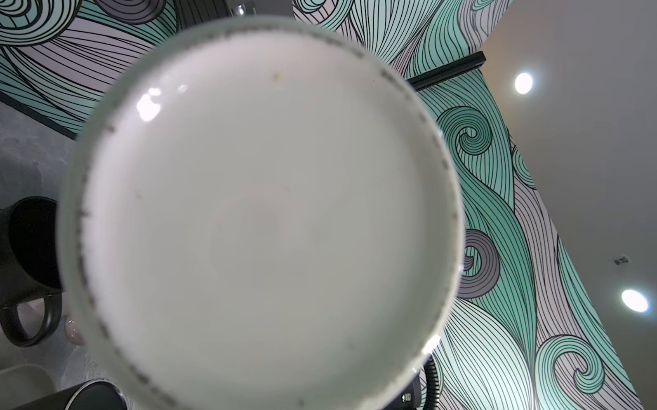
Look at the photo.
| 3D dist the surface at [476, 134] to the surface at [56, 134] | 942 mm |
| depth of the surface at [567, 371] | 707 mm |
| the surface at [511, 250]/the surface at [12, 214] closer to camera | the surface at [12, 214] |
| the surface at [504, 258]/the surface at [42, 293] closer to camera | the surface at [42, 293] |
